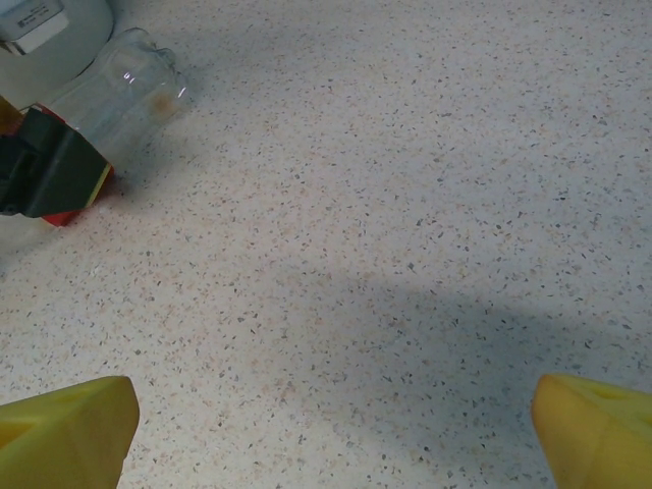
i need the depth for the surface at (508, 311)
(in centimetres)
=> Roughly 21.7cm from the viewpoint.
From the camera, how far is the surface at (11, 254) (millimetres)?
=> About 324mm.
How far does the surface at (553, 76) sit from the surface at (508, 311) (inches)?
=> About 7.5in apart.
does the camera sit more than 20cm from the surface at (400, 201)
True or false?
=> True
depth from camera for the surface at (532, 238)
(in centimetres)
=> 23.5cm.
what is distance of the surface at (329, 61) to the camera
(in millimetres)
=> It's 357mm away.
